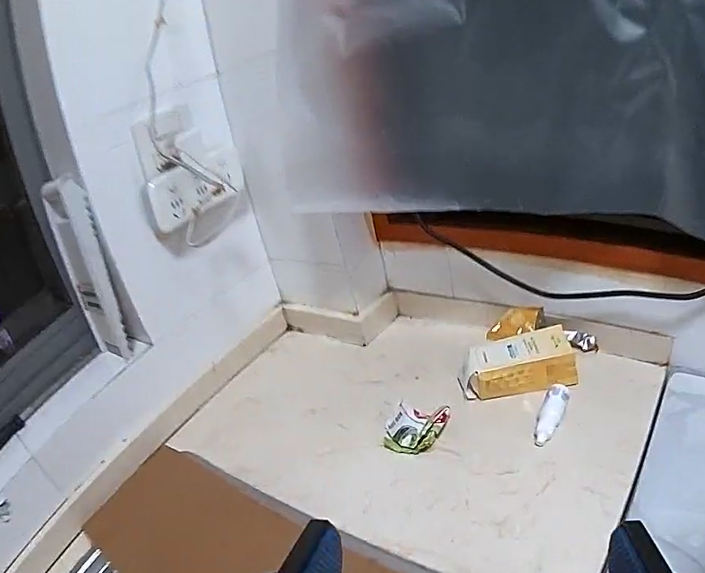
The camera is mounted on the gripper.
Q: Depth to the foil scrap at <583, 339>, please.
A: That's 55.8 cm.
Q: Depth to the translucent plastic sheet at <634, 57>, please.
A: That's 34.9 cm.
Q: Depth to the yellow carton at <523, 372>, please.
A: That's 51.4 cm.
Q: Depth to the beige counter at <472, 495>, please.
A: That's 41.9 cm.
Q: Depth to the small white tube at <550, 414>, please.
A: That's 46.0 cm.
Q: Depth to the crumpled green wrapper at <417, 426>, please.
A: That's 51.3 cm.
